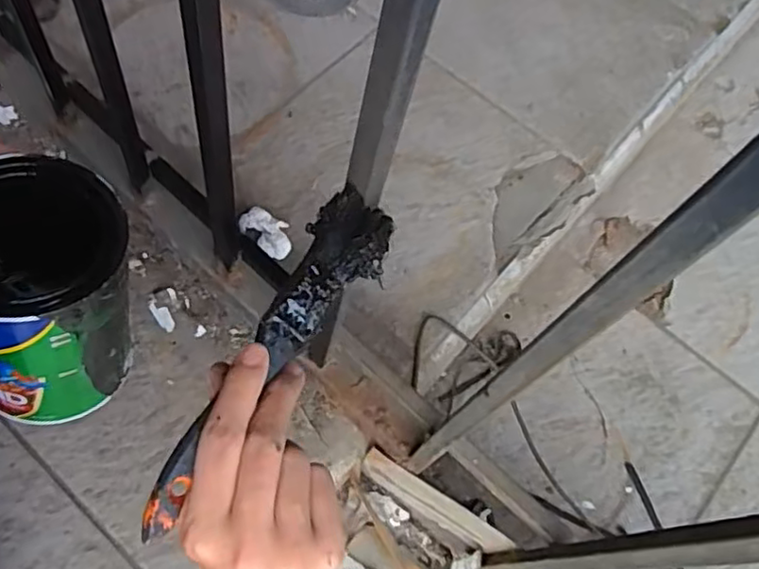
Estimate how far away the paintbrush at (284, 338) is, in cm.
29.5
